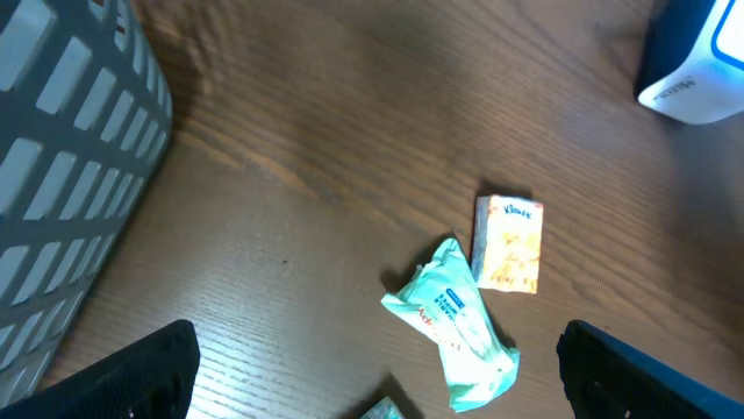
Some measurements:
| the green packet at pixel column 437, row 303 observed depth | 276 mm. |
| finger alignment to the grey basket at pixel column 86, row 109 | 104 mm left; 45 mm up. |
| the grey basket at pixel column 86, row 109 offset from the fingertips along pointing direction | 67 mm. |
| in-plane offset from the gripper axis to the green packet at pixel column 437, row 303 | 46 mm right; 110 mm down. |
